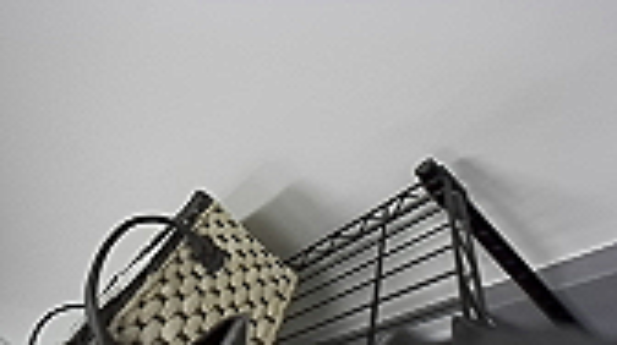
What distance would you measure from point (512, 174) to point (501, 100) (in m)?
0.10

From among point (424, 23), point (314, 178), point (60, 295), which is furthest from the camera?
point (60, 295)

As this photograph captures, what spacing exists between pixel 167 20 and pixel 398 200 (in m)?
0.41

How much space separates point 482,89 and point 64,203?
829 mm

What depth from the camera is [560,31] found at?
317mm

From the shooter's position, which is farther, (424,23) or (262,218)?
(262,218)

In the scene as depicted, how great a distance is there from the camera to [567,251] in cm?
40.7

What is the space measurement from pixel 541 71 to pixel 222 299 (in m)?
0.42

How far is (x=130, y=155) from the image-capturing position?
0.58m

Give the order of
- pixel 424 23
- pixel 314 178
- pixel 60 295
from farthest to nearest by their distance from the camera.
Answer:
pixel 60 295 → pixel 314 178 → pixel 424 23

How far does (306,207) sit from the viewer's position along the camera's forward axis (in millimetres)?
516

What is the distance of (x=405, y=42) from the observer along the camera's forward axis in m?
0.36

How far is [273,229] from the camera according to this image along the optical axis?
21.96 inches

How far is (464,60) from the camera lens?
1.163 ft

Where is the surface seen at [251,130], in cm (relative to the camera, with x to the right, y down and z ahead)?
(-7.3, -6.8, 48.5)

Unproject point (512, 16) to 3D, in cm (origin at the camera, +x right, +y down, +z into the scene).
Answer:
(21.6, -16.2, 32.4)

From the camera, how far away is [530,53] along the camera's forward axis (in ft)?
1.09

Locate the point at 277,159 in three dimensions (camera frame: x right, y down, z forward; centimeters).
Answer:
(-3.5, -2.4, 49.4)

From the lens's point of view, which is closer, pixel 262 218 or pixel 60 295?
pixel 262 218

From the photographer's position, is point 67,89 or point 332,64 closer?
point 332,64

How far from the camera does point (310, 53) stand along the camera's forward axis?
1.339ft

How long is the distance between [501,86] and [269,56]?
279 millimetres

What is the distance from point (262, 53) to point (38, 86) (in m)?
0.45
